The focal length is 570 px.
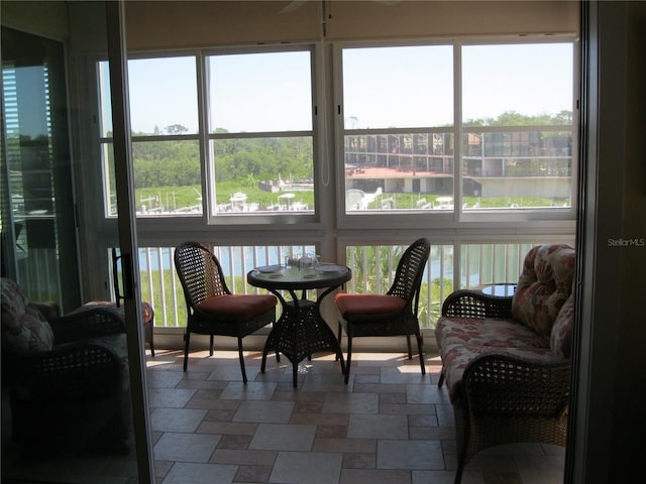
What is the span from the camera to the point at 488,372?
243cm

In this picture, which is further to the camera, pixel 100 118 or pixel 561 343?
pixel 561 343

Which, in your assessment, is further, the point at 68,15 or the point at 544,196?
the point at 544,196

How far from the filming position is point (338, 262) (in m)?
4.43

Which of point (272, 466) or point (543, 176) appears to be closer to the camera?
point (272, 466)

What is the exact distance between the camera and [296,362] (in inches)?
148

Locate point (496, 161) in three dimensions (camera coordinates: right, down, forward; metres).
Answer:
(1.31, -0.61, 4.30)

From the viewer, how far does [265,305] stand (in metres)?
4.07

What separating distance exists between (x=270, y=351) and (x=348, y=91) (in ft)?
6.62

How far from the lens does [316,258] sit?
4.16 m

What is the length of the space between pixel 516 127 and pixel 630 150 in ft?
8.63

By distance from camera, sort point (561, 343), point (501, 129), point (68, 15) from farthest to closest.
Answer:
point (501, 129) → point (561, 343) → point (68, 15)

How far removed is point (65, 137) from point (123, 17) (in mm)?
471

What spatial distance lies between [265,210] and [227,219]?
12.5 inches

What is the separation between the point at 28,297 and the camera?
79.0 inches

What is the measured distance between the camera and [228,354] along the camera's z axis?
14.5 ft

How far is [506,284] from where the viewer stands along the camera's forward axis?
379 centimetres

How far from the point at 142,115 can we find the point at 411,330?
265 centimetres

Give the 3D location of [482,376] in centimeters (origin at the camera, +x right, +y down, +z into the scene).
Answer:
(69, 58, 244)

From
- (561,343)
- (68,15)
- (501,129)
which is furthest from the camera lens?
(501,129)

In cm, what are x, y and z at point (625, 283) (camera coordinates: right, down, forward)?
(94, 13, 178)

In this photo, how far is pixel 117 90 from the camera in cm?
198

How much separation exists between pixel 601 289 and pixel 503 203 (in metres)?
2.68
